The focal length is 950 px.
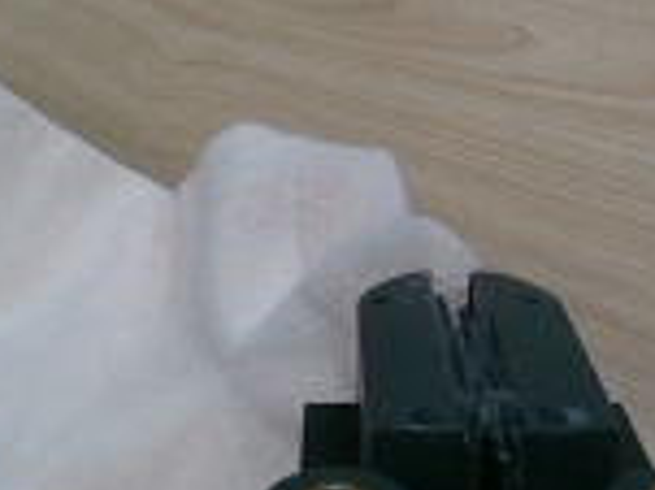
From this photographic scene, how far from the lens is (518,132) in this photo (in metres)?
0.23

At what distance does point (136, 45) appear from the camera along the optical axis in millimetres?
284

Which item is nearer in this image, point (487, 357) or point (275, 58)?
point (487, 357)

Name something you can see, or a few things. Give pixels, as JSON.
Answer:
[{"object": "ribbed cuff", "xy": [375, 253]}]

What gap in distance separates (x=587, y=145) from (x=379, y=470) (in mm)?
167

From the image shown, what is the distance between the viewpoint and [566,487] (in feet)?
0.24

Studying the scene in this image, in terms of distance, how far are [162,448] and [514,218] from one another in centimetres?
10.8

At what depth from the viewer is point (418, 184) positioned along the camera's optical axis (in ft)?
0.75

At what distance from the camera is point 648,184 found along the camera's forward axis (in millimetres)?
215

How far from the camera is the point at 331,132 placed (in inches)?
9.67

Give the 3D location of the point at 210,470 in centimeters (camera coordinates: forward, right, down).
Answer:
(14.0, -1.7, 3.4)

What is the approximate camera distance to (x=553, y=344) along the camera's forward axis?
8.6cm

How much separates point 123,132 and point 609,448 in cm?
20.8

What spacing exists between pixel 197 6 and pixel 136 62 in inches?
1.08

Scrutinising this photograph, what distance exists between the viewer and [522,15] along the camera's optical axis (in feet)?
0.85

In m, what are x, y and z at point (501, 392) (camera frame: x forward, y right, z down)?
(0.081, 0.015, 0.013)
